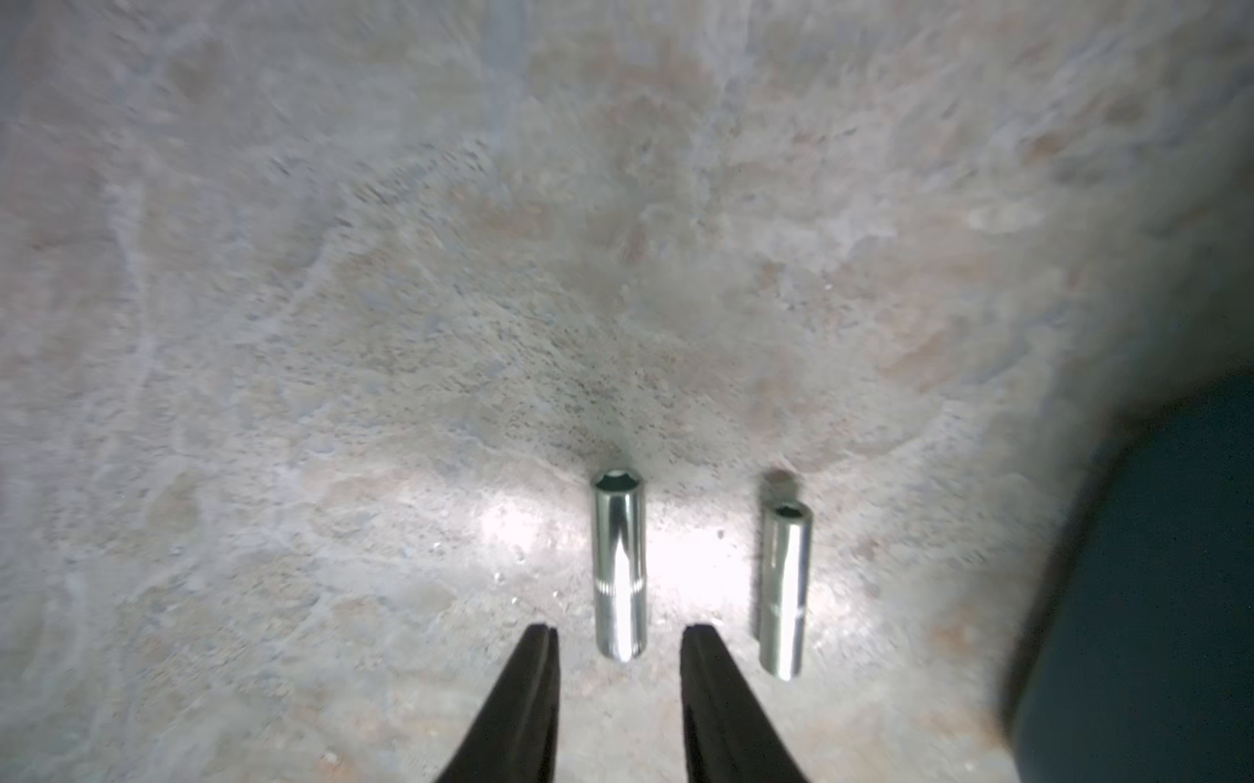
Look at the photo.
How wide does the hand have to open to take the long socket at pixel (x=619, y=564)?
=> 1.5 cm
What is the maximum extent of the long socket at pixel (x=619, y=564)?
[A] 10.4 cm [B] 5.7 cm [C] 1.7 cm [D] 3.1 cm
=> B
What distance is there between the long socket at pixel (x=619, y=564) and the shorter socket at pixel (x=785, y=590)?
[A] 4.4 cm [B] 3.1 cm [C] 6.3 cm [D] 9.0 cm
=> A
Say the depth of the shorter socket at pixel (x=785, y=590).
[A] 11.5 cm [B] 7.7 cm
=> A
How far back from the lens is the long socket at pixel (x=619, y=564)?
[A] 6.0 cm [B] 12.2 cm
=> B
